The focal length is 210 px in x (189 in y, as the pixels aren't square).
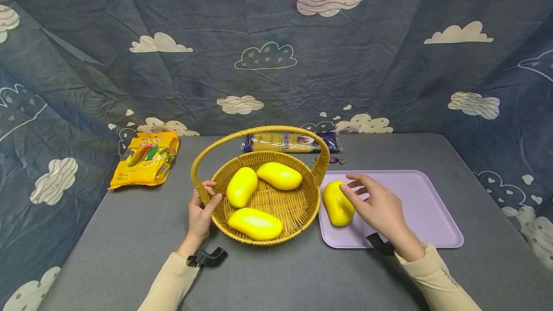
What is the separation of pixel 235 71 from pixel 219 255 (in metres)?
0.45

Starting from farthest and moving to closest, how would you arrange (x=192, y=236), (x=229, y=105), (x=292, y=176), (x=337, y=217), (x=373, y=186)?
(x=229, y=105) > (x=292, y=176) > (x=337, y=217) > (x=192, y=236) > (x=373, y=186)

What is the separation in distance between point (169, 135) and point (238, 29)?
40.2 cm

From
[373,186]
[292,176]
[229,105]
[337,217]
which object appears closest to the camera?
[373,186]

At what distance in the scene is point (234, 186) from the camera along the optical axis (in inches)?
19.65

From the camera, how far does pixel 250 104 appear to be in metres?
0.58

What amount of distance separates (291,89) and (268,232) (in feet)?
1.25

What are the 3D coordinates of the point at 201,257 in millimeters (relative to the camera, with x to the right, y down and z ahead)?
(-134, 224, 414)

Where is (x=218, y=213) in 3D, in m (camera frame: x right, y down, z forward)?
(-0.115, 0.149, 0.480)

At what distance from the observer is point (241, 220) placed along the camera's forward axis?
444 millimetres

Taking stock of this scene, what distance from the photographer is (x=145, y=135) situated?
642 millimetres

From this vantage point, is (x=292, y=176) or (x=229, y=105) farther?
(x=229, y=105)

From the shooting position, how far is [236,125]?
2.136 ft

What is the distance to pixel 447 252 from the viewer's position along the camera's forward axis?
1.444 feet

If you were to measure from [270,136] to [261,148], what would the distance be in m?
0.05

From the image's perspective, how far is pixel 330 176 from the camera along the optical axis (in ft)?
1.87

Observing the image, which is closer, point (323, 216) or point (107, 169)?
point (323, 216)

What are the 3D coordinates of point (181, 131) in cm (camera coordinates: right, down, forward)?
(-28.1, -8.6, 67.4)

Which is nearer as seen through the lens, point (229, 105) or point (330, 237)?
point (330, 237)

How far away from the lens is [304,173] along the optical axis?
0.51 meters

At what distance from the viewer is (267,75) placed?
0.49 meters

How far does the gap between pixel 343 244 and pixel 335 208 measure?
0.278 feet

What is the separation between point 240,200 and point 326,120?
1.196 ft
